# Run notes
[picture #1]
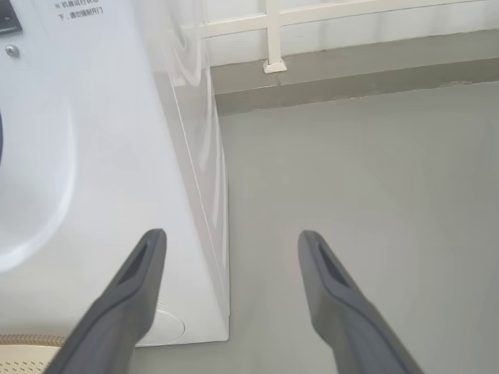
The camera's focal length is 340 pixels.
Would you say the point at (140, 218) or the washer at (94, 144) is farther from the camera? point at (140, 218)
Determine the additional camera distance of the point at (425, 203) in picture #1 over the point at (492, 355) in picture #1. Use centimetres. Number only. 21.8
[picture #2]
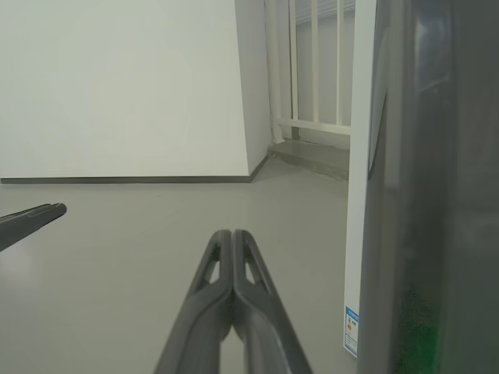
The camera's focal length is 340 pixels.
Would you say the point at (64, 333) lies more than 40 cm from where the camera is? Yes
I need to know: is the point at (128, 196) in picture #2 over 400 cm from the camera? No
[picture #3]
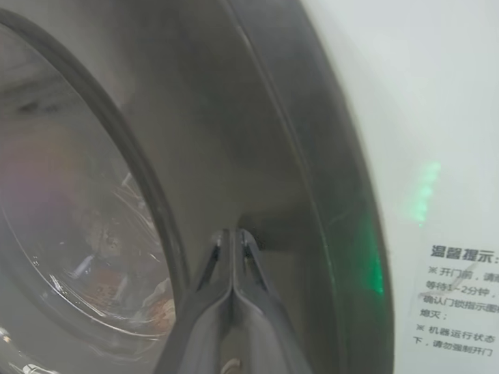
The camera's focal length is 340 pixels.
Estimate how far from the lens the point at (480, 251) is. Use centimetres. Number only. 10.4
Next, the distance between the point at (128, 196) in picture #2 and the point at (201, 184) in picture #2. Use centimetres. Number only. 41.7
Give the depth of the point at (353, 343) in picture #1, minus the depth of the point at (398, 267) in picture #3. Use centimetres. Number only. -4.5
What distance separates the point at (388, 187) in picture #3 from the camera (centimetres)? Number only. 10.8
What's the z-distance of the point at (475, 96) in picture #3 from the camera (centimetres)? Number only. 9.5
